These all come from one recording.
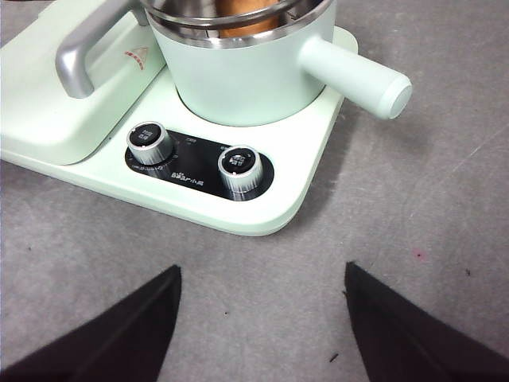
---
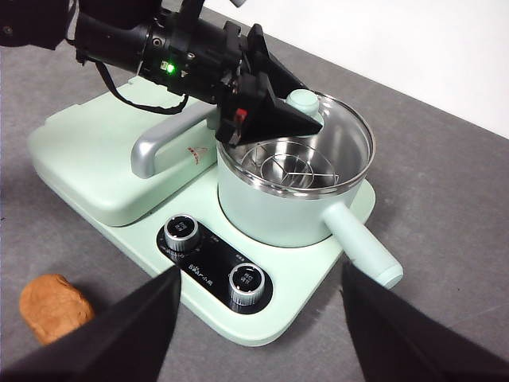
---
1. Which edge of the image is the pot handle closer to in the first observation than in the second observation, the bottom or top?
Top.
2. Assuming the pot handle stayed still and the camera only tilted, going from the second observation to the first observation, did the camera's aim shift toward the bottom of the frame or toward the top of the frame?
Toward the bottom of the frame.
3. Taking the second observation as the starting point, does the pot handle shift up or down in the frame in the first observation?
Up.
